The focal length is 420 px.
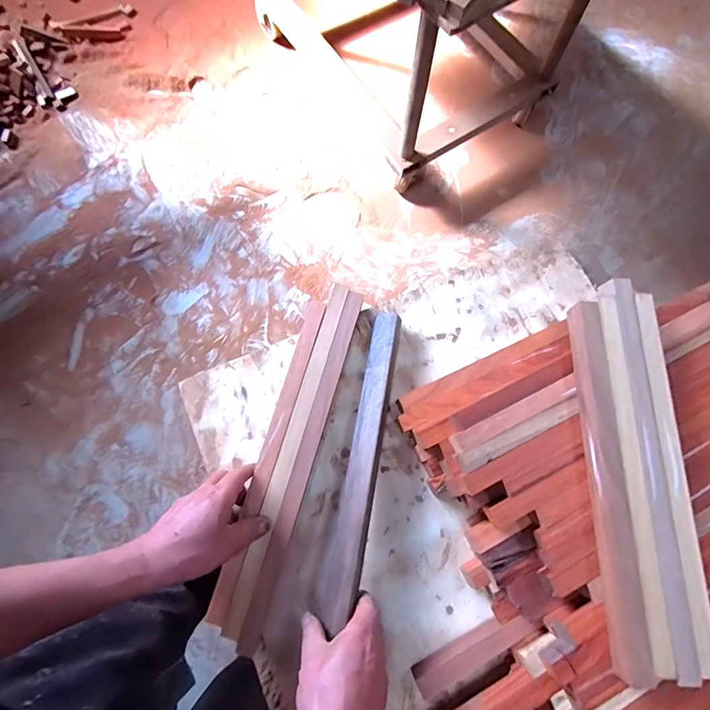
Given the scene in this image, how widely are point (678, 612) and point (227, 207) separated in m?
1.481

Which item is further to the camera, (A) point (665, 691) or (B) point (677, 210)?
(B) point (677, 210)

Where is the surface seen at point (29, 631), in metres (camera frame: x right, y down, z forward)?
(-0.245, 0.208, 0.317)

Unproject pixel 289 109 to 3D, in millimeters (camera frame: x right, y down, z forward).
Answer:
(-244, -913, 1565)

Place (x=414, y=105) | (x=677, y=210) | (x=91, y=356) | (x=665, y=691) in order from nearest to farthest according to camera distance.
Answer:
(x=665, y=691), (x=414, y=105), (x=91, y=356), (x=677, y=210)

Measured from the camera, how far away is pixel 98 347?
1.286 meters

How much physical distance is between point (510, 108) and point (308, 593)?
4.887ft

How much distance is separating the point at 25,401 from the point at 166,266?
0.562 meters

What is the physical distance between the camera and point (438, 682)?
0.430m

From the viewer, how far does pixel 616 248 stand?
56.06 inches

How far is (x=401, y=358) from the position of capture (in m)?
0.558

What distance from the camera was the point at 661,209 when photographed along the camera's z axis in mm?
1455

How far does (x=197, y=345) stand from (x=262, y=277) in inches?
11.78

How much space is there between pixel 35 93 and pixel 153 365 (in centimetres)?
110.2

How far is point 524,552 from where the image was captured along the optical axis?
1.454ft

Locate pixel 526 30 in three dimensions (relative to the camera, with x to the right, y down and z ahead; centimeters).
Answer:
(68.3, -129.2, 167.6)

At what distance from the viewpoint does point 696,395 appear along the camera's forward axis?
0.465 meters

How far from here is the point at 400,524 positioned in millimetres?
500

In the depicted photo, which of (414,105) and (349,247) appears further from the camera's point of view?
(349,247)

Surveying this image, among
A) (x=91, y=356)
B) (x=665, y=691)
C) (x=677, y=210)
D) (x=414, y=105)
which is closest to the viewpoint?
(x=665, y=691)

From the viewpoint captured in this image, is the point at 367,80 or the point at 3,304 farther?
the point at 367,80

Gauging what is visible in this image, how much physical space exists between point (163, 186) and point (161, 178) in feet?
0.108

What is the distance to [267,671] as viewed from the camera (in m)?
0.472
